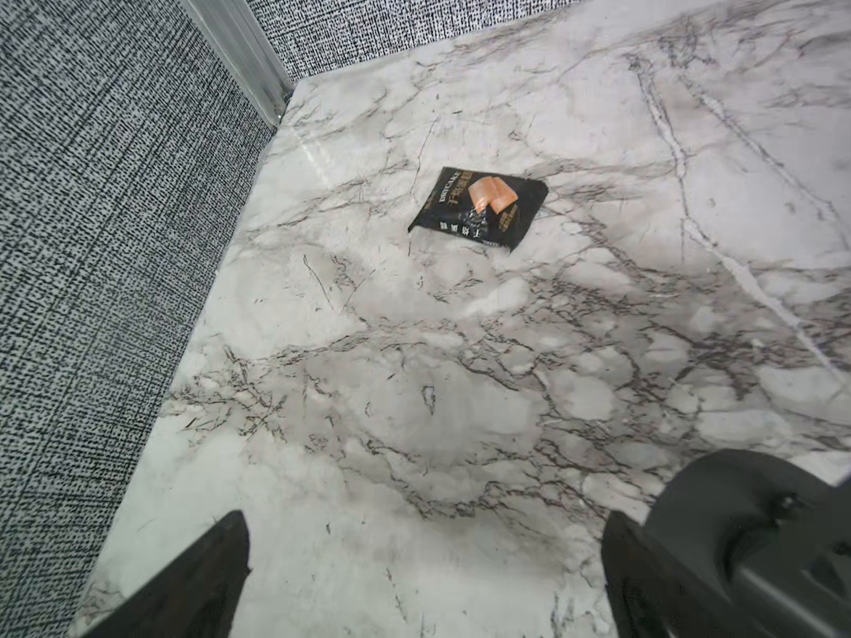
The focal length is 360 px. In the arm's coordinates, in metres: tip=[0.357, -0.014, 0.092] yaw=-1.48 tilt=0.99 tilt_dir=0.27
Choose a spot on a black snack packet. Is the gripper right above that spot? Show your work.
Black snack packet: at (483, 207)
Where the gripper would land: (469, 528)
Gap right in the image ≈ 0.024 m
Gap up in the image ≈ 0.165 m
Image right, in the arm's axes = (cos(yaw), sin(yaw)) = (cos(-1.48), sin(-1.48)) = (0.091, -0.996)
Image up, in the arm's axes = (-sin(yaw), cos(yaw)) = (0.996, 0.091)
Move = gap right × image right + gap up × image up = 0.024 × (0.091, -0.996) + 0.165 × (0.996, 0.091) = (0.167, -0.009) m
Goal = tip + move = (0.357, -0.014) + (0.167, -0.009) = (0.524, -0.023) m
Distance to move = √(0.167² + (-0.009)²) = 0.167 m
Lined up (within 0.02 m)? 0.167 ≥ 0.02, so no
